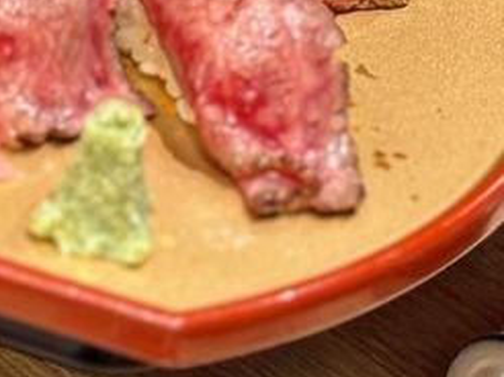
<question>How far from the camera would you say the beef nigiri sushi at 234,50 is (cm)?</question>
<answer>55.5 cm</answer>
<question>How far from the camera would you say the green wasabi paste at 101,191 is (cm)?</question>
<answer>52.7 cm</answer>
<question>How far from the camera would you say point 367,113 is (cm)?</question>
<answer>56.7 cm</answer>
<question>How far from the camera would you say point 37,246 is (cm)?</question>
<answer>52.9 cm</answer>
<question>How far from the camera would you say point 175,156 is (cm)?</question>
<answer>55.6 cm</answer>
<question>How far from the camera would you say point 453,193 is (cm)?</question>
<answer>54.8 cm</answer>
